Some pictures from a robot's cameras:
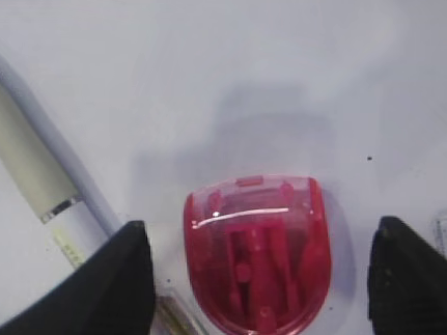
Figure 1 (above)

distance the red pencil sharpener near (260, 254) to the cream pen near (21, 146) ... 7.0 centimeters
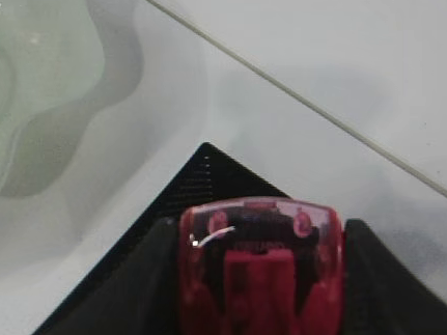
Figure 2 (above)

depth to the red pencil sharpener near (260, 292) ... 11.3 centimeters
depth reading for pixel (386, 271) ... 9.1 centimeters
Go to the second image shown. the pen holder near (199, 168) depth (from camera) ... 15.2 centimeters
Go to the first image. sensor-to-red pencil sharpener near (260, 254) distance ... 13.3 centimeters
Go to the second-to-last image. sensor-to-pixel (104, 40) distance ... 14.6 centimeters
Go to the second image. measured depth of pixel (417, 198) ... 25.7 centimeters
